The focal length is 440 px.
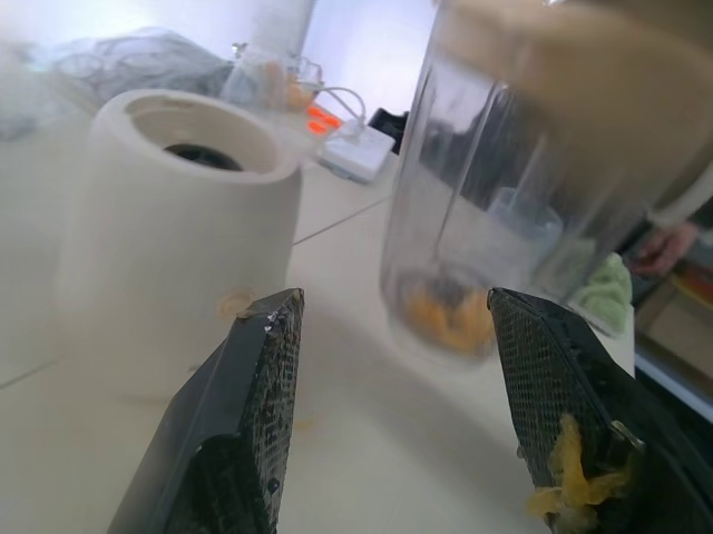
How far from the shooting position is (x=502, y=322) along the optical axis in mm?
97

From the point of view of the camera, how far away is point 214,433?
0.187ft

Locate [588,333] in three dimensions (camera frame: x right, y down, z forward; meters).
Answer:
(0.040, 0.011, 0.075)

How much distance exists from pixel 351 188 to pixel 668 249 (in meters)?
0.542

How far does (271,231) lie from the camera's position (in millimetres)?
227

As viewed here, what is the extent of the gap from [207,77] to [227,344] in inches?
22.91

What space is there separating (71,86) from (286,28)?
543 millimetres

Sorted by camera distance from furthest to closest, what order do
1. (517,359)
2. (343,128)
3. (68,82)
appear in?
(343,128), (68,82), (517,359)

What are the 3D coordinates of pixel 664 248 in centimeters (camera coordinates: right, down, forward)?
(51.4, -3.1, 72.2)

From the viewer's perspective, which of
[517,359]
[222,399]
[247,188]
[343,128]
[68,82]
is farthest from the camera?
[343,128]

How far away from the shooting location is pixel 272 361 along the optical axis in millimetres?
72

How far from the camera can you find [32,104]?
0.399m

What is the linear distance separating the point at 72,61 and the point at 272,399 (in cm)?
60.7

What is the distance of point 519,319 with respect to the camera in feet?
0.289

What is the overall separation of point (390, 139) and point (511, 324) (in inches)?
27.19

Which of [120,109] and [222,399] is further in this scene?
[120,109]

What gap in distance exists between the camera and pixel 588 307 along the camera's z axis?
0.550 metres

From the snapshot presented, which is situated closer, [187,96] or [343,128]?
[187,96]

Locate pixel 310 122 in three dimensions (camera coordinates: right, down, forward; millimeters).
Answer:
(-73, -235, 713)

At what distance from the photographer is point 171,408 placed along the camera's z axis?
0.214ft

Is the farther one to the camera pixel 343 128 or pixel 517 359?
pixel 343 128

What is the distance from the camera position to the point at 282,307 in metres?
0.084

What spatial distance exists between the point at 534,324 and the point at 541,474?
0.026 meters
